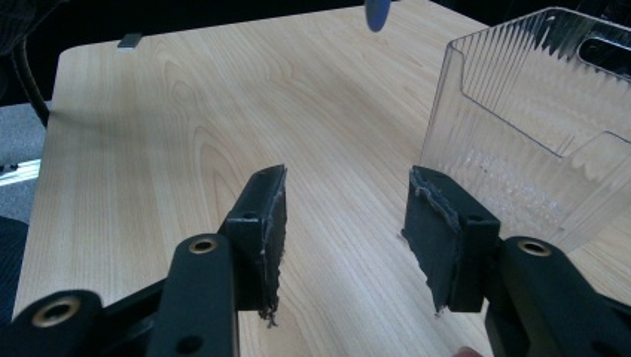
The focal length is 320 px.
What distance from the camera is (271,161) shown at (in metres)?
0.266

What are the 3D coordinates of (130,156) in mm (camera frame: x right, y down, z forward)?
(-153, -18, 267)

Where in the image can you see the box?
[536, 134]

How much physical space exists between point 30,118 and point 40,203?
58.44 inches

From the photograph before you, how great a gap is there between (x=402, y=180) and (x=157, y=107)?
24.7cm

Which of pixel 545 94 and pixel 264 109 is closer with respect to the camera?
pixel 545 94

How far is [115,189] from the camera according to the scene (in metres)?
0.240

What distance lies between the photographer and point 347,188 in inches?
9.71

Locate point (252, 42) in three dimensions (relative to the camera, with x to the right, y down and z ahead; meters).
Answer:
(-0.086, -0.186, 0.442)

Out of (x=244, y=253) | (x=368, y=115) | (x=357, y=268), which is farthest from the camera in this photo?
(x=368, y=115)

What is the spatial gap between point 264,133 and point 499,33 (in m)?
0.192

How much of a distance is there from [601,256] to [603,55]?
126 millimetres

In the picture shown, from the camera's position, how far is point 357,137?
0.957 ft

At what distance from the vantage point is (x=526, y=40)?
0.211 meters

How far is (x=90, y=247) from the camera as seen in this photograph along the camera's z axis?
0.204 meters

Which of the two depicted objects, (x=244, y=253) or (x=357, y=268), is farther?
(x=357, y=268)

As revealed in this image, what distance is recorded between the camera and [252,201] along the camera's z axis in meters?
0.082

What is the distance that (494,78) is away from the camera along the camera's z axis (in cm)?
22.1
